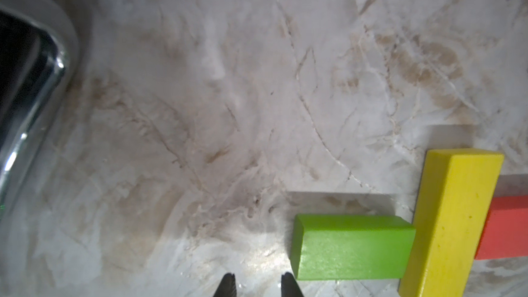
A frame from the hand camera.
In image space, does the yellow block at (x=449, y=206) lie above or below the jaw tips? Above.
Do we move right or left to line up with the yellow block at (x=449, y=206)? Right.
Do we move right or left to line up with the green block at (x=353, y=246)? Right.
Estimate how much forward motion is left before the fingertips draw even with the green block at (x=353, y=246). About 12 millimeters.
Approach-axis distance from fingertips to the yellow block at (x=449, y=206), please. About 21 millimeters.
